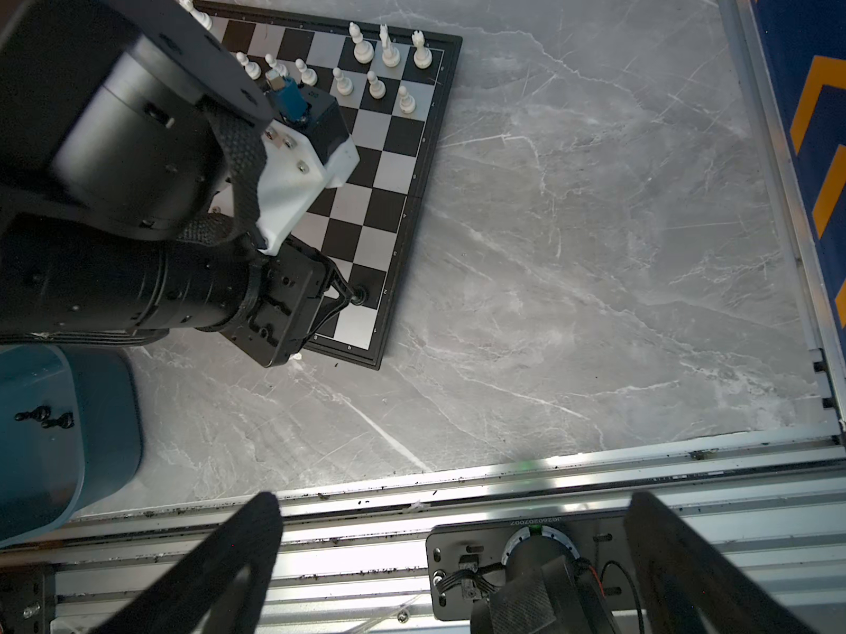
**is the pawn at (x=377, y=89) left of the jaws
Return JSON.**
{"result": true}

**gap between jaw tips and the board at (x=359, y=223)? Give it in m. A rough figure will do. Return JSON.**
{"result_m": 0.30}

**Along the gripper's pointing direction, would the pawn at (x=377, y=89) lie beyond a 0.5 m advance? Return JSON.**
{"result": false}

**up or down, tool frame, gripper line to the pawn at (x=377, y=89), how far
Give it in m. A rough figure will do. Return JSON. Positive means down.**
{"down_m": -0.11}

